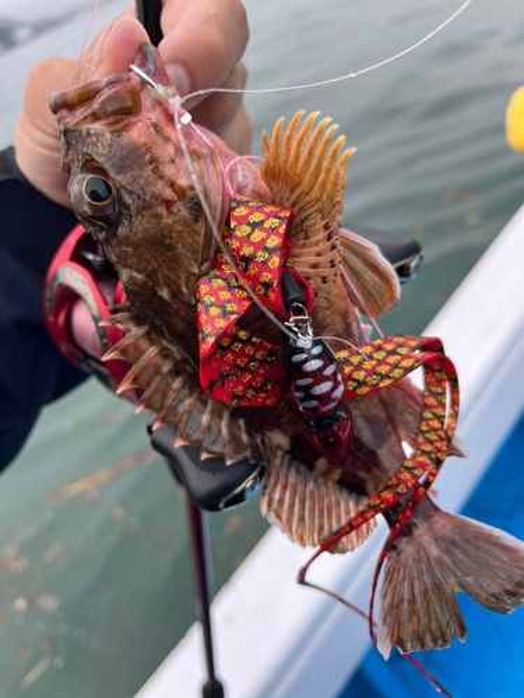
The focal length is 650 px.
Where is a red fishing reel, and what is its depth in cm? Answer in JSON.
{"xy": [84, 307], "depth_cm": 22.0}
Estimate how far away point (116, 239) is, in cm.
16.1
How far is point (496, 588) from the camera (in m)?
0.151
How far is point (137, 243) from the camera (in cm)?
15.9
